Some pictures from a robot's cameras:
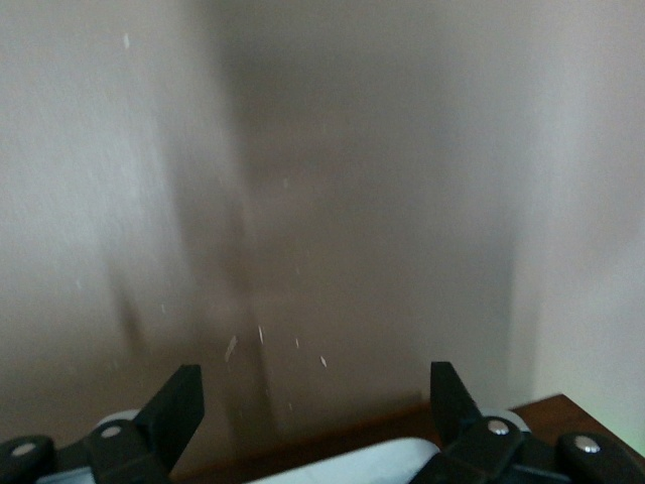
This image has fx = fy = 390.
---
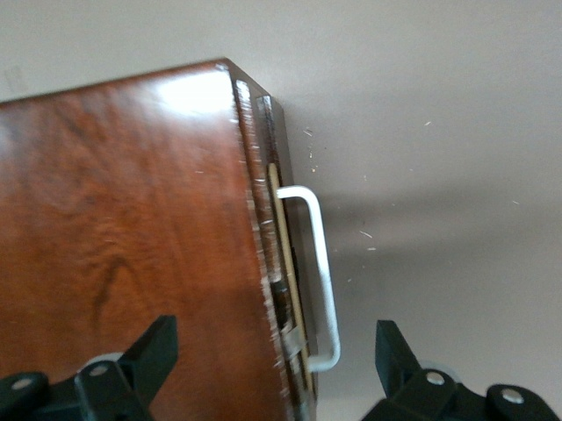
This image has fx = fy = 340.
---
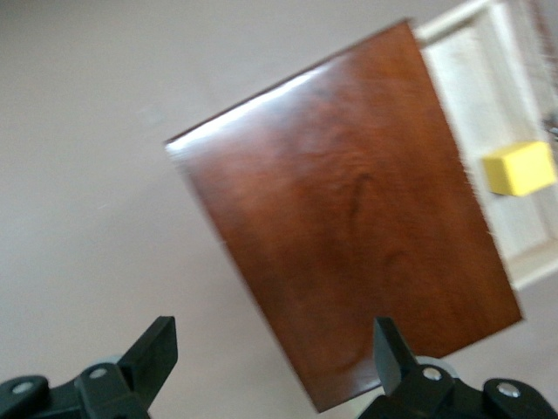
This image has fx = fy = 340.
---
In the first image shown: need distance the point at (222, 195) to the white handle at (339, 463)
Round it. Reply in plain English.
Somewhere around 0.15 m.

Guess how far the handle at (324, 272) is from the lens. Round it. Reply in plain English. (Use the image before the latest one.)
Close to 0.28 m.

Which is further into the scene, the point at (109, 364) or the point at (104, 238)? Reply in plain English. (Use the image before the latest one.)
The point at (104, 238) lies farther out.

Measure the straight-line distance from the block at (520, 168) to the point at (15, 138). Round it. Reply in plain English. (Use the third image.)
0.70 m

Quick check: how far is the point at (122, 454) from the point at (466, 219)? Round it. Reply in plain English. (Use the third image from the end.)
Around 0.24 m.

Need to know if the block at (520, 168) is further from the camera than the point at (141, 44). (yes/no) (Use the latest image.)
No.

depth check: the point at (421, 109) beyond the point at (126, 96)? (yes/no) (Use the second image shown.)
Yes.

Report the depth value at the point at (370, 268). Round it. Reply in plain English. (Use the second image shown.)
The point at (370, 268) sits about 0.44 m away.

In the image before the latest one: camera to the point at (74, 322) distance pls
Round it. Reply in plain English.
I'd say 0.25 m.

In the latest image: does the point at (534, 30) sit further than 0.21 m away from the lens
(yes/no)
Yes.

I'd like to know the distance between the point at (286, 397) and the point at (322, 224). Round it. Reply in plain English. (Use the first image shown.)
That's roughly 0.13 m.

